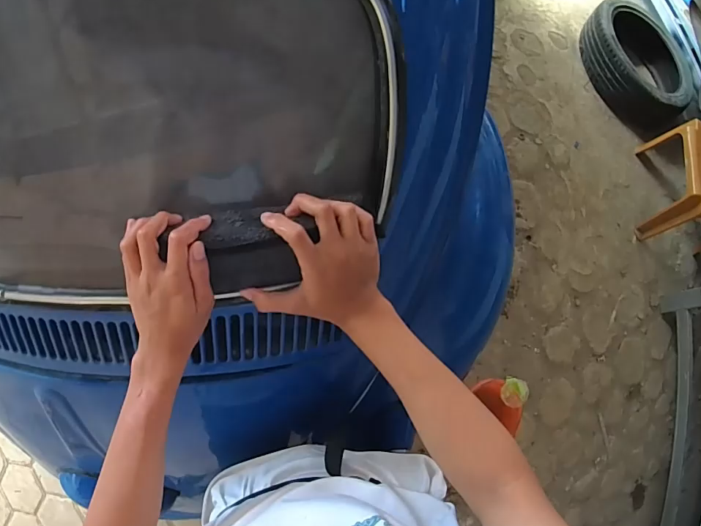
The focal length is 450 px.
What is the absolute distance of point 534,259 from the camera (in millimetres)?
1602

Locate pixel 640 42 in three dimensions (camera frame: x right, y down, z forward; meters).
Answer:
(1.701, -1.163, 1.891)

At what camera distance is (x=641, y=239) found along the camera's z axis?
5.625ft

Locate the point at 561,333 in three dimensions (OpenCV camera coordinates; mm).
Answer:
(816, 254, 1560)

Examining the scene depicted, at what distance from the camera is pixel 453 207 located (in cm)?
61.4

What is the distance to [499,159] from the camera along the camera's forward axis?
2.870ft

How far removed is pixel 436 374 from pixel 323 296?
0.138 meters

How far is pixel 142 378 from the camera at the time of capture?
0.387m

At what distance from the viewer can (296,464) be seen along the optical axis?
524 mm

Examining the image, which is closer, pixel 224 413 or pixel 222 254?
pixel 222 254

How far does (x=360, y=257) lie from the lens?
0.447 meters

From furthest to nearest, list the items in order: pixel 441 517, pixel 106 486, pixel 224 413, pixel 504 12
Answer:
pixel 504 12 > pixel 224 413 > pixel 441 517 > pixel 106 486

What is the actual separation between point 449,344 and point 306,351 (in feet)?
1.409

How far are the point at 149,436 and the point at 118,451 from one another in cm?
3.6

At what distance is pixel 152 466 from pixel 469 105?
551 millimetres

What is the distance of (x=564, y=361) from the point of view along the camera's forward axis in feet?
5.089

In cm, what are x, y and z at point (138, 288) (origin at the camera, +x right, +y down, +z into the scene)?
(-19.8, 2.4, 39.0)

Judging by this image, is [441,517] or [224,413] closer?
[441,517]

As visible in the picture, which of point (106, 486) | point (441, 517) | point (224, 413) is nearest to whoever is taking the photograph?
point (106, 486)

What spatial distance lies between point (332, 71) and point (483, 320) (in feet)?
2.045

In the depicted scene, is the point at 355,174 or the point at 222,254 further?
the point at 355,174

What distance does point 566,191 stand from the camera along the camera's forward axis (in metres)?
1.705

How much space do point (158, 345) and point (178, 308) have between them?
0.042 meters
